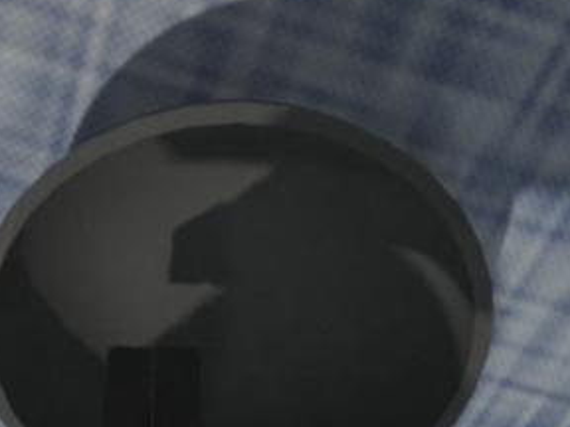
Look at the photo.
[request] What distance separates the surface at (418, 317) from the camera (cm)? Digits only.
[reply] 12.6
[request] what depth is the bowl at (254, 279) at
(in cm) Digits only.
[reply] 12.9
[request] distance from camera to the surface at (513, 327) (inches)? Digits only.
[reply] 5.8
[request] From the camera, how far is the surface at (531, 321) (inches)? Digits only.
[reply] 5.8
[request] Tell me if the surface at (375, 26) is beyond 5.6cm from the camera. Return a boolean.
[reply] True
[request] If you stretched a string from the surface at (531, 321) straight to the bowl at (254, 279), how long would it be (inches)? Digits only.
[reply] 2.4
